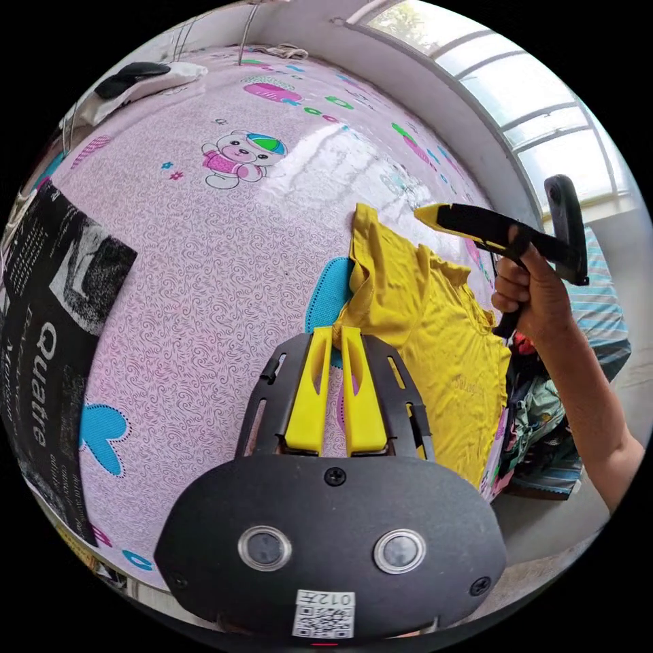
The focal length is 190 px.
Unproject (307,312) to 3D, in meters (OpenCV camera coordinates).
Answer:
(-0.021, -0.017, 0.175)

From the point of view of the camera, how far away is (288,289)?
16.8cm

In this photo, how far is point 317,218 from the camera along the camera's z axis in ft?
0.63

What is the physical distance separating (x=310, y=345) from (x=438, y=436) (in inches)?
11.20

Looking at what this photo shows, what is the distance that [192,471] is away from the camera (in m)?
0.11

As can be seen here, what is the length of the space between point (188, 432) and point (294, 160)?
0.32 meters

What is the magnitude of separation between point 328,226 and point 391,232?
104 millimetres

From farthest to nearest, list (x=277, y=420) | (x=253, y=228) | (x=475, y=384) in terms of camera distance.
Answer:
1. (x=475, y=384)
2. (x=253, y=228)
3. (x=277, y=420)

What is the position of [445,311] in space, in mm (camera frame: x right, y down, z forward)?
(195, -33, 287)

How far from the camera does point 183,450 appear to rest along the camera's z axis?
0.353 feet

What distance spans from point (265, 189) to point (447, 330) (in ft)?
1.07

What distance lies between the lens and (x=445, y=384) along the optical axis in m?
0.27

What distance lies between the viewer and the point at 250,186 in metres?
0.16

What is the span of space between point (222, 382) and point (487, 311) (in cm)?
56.7

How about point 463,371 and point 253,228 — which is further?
point 463,371

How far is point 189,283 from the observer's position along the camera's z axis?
0.415 ft

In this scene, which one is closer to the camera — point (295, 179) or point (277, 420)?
point (277, 420)

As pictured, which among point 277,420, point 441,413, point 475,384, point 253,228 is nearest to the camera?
point 277,420

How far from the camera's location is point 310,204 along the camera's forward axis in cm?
18.9

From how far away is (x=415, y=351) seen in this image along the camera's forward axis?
23.9cm

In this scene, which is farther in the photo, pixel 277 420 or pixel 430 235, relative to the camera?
pixel 430 235

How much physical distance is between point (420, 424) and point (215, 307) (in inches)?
6.15

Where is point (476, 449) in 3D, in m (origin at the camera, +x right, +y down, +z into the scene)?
(0.367, 0.296, 0.337)
